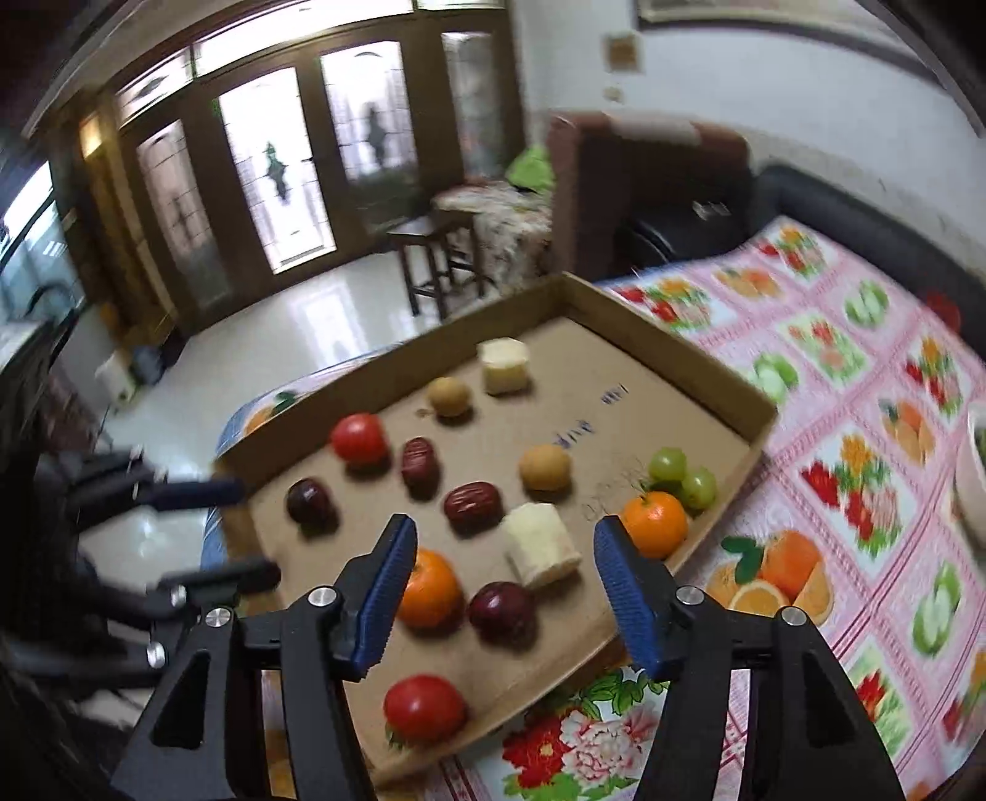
Q1. I'm curious how wide the dull brown round fruit at (546, 466) is.
[A] 2.7 cm
[B] 5.7 cm
A1. [A]

Q2. How far does the green grape at (700, 490) lie from the point of view of this shot?
[A] 2.1 cm
[B] 4.3 cm
[C] 8.8 cm
[D] 18.2 cm
A2. [D]

Q3. What's the distance from my viewpoint to the dull brown round fruit at (546, 466)?
[A] 19.3 cm
[B] 12.8 cm
A3. [A]

